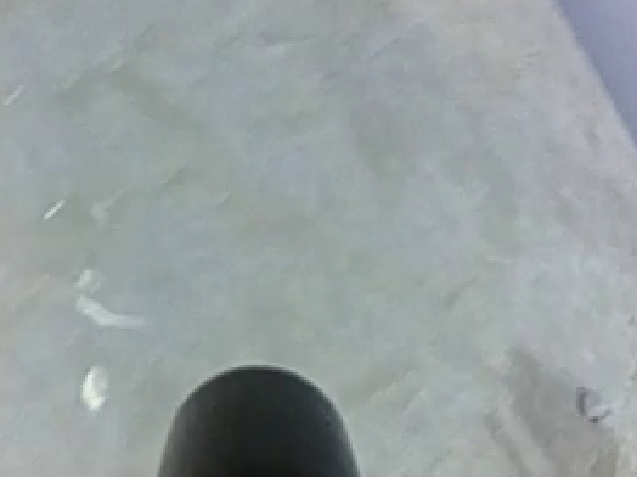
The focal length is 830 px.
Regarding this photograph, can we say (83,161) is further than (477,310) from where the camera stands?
No

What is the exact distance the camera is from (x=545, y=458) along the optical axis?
18.43 inches

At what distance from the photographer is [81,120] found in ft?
1.123

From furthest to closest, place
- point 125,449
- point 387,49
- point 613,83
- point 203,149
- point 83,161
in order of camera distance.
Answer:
1. point 613,83
2. point 387,49
3. point 203,149
4. point 83,161
5. point 125,449

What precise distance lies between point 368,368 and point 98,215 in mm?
152

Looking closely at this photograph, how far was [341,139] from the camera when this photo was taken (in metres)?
0.457

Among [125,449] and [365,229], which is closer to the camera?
[125,449]

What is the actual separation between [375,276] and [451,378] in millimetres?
70

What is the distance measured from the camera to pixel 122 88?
0.365 metres

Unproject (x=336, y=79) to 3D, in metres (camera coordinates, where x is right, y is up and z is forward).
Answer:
(0.011, 0.093, 0.479)

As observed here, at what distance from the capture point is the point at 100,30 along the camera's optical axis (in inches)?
14.59

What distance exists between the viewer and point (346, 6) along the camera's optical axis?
520 mm

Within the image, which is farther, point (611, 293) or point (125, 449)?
point (611, 293)

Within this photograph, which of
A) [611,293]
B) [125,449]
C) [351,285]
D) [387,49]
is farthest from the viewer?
[611,293]

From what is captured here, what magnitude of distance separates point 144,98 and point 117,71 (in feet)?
0.058

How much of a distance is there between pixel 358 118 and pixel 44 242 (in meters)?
0.223

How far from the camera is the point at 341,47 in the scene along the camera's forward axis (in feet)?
1.621

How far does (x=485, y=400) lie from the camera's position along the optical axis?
1.473ft

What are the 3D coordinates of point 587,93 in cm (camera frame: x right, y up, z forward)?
(25.2, 13.4, 74.1)

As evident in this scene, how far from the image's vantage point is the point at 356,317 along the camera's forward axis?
40.6cm

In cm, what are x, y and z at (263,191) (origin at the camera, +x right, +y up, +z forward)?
(-2.6, 2.3, 39.9)

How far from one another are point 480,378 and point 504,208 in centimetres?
13.7

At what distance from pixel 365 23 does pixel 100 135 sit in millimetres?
240
